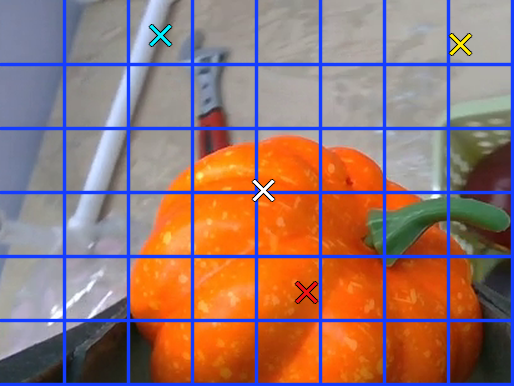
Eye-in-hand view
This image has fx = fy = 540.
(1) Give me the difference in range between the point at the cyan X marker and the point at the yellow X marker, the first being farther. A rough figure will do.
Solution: 257 mm.
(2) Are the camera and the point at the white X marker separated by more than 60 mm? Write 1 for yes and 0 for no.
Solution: 1
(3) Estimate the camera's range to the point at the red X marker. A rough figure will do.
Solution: 96 mm.
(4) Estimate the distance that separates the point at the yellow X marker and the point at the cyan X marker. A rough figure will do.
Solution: 402 mm.
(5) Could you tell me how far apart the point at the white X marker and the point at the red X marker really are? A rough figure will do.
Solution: 25 mm.
